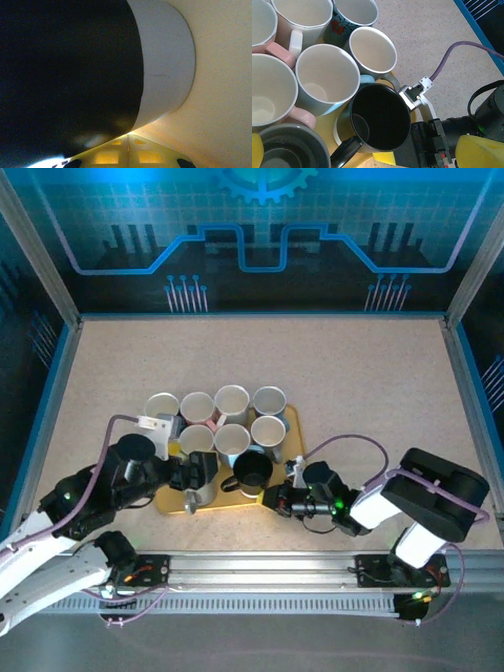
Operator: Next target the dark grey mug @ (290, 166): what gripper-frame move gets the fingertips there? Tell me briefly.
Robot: That's 0.091 m to the left, 0.159 m down and 0.107 m forward.
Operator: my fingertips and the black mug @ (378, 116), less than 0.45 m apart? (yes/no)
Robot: Yes.
